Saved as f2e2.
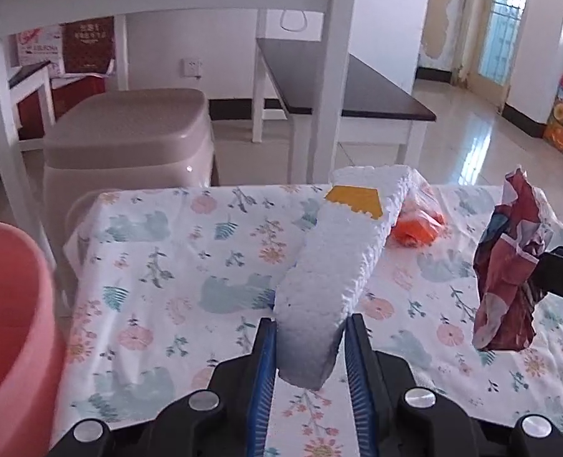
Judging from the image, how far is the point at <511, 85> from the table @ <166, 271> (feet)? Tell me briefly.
Around 9.2 feet, point to point.
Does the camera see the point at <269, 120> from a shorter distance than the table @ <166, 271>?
No
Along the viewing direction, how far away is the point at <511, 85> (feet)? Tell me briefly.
It's roughly 7.4 feet from the lens.
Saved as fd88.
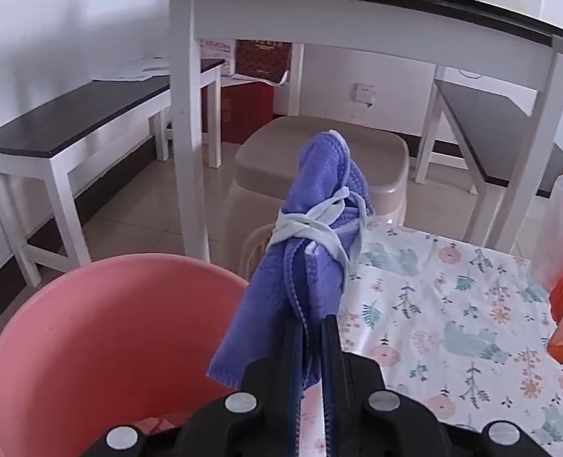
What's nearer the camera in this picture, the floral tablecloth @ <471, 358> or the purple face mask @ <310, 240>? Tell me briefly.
The purple face mask.
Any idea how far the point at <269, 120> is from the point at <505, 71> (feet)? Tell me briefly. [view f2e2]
My estimate is 6.8 feet.
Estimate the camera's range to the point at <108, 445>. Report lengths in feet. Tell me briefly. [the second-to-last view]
Close to 0.2 feet.
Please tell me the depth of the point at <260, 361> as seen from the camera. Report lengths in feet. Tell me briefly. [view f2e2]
Roughly 0.3 feet.
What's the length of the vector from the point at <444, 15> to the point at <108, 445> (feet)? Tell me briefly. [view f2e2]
11.4 feet or so.
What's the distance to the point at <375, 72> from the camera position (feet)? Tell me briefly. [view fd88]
Around 5.3 feet.
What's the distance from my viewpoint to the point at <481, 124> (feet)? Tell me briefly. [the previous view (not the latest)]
It's roughly 7.2 feet from the lens.
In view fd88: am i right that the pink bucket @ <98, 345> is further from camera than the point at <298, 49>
No
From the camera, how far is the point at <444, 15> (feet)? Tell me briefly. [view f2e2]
Its depth is about 8.8 feet.
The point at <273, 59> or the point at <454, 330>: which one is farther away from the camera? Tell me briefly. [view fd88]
the point at <273, 59>
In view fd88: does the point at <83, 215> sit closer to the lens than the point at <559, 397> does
No
